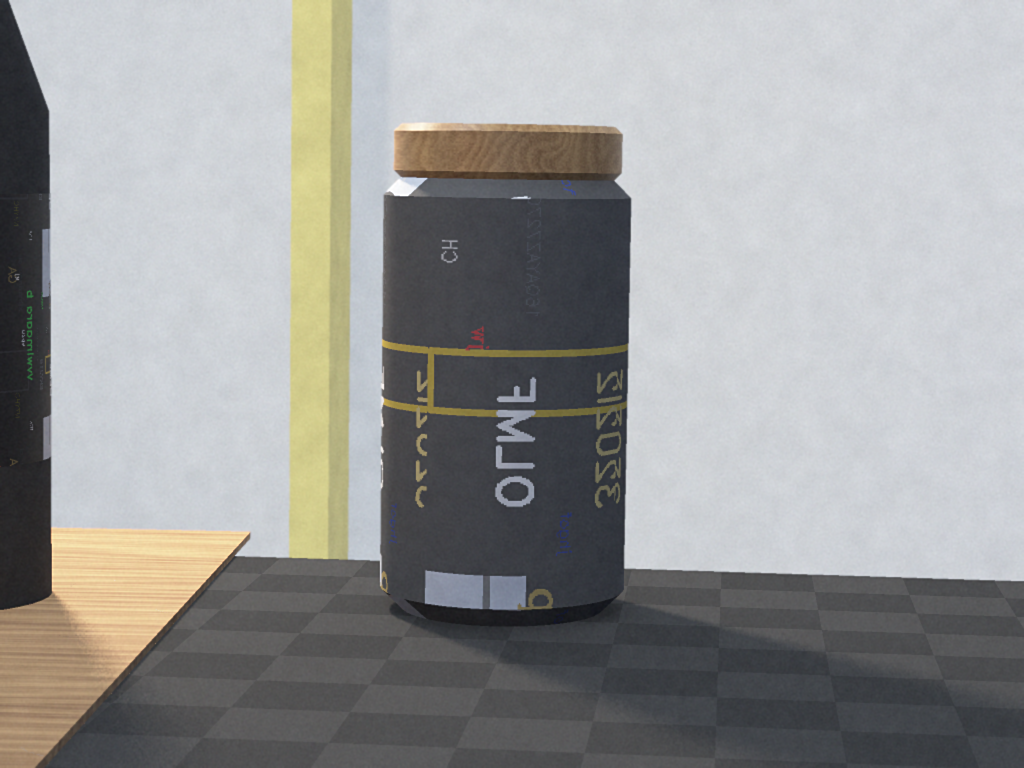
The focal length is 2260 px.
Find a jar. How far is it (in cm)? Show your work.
Location: (504, 373)
Edges: (500, 626), (508, 124)
Size in the image = √((508 − 500)² + (626 − 124)²) = 502 px
Real size ≈ 13.8 cm
Distance from the camera = focal length × real size ÷ size in the image = 2260 × 13.8 ÷ 502 = 62.1 cm
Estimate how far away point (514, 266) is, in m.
0.611
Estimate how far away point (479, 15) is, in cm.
388.3
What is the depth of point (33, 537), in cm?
63.6
